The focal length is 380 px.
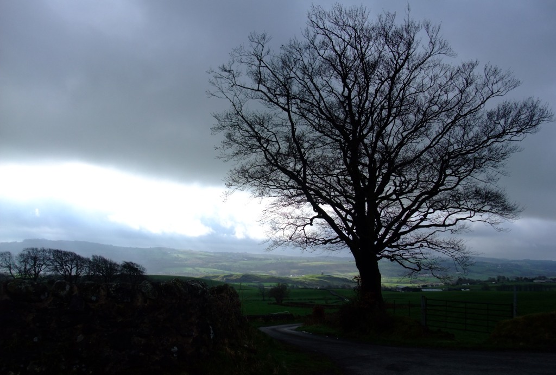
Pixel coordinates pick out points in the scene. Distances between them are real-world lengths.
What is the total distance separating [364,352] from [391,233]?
903cm

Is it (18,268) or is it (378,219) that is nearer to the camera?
(378,219)

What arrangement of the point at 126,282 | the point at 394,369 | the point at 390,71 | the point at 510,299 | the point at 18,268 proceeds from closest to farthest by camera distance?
the point at 126,282 < the point at 394,369 < the point at 390,71 < the point at 18,268 < the point at 510,299

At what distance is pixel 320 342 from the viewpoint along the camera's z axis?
17.9m

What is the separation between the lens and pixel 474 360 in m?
11.4

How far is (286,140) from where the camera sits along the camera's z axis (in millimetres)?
20266

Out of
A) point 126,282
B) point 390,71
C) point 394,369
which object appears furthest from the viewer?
point 390,71

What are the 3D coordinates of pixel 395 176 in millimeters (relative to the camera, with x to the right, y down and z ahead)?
(6127, -580, 19859)

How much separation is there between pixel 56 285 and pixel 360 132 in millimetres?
15904

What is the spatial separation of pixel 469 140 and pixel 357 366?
523 inches

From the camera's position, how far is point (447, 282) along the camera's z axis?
19.6 meters

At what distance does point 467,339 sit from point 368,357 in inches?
259

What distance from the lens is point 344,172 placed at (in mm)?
20156

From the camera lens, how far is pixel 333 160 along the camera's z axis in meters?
20.2

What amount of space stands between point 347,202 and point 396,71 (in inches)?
283

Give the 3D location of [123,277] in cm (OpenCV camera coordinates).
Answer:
(-818, 476, 2017)

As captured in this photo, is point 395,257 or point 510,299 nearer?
point 395,257

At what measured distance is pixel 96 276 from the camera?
19672 mm

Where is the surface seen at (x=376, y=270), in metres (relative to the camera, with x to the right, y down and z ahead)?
(5.34, 4.51, 20.75)

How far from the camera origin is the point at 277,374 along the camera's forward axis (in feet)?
28.2

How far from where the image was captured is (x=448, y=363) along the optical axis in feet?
36.2

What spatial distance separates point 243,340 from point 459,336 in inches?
563

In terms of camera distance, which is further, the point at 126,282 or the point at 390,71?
the point at 390,71
